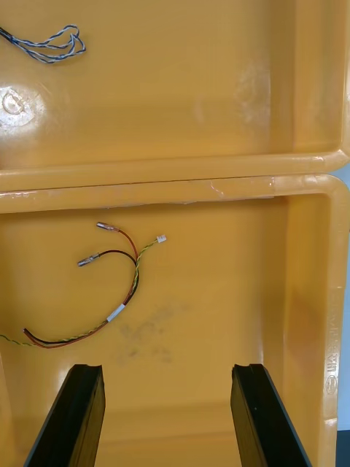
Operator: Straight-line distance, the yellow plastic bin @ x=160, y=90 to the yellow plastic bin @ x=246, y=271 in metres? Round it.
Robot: roughly 0.19 m
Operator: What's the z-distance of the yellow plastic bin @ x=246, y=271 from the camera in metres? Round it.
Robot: roughly 0.29 m
